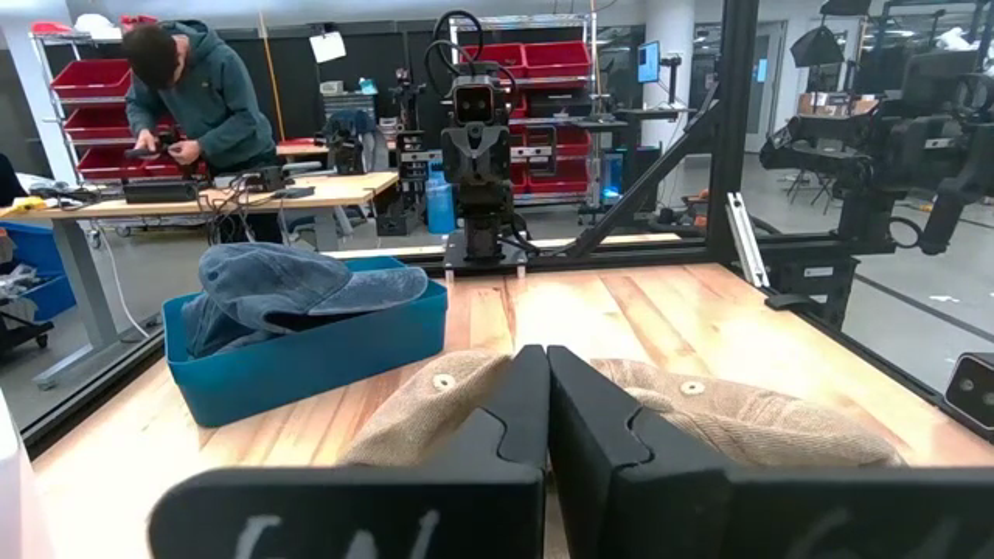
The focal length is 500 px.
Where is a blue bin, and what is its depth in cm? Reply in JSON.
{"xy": [236, 382], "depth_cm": 41.8}
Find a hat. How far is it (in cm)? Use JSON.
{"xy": [274, 284], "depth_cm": 44.3}
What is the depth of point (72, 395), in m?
0.457
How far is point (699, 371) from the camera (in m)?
0.481
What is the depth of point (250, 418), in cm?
43.8
